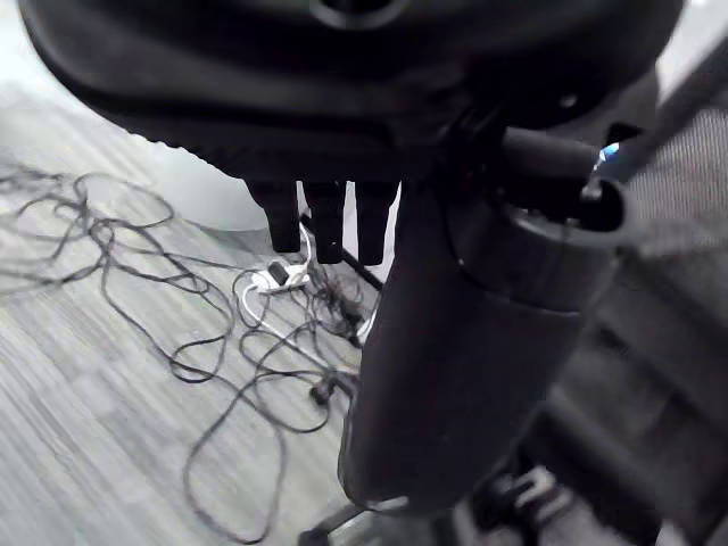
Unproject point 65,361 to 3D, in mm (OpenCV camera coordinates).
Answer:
(-589, 137, 640)

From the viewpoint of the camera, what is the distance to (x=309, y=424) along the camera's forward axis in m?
0.85

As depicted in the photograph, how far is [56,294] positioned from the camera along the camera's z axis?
2.389 feet

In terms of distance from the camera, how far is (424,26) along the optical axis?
4.0cm

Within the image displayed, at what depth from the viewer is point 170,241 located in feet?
3.50

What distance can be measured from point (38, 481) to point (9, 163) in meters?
0.89

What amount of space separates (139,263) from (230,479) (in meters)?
0.62

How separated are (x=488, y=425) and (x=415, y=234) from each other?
43mm

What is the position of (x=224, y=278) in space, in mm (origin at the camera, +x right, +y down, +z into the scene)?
(-488, -30, 1077)

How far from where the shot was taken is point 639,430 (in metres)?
0.47

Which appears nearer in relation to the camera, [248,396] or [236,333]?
[248,396]

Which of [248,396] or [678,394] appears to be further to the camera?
[248,396]

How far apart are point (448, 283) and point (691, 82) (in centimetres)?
49.3

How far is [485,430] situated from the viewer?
0.238 feet

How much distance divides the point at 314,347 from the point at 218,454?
1.434 ft

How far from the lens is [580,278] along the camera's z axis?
0.193ft

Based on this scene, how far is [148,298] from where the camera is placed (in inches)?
33.66

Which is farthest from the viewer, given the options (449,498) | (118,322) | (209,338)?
(209,338)

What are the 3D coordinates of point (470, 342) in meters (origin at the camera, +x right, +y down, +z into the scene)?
(0.018, 0.011, 0.068)

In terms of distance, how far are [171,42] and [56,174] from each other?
1.32 metres

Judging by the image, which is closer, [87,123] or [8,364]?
[8,364]

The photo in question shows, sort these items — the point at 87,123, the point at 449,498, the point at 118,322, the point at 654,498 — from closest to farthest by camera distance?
the point at 449,498, the point at 654,498, the point at 118,322, the point at 87,123

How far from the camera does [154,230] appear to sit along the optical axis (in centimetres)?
106.0
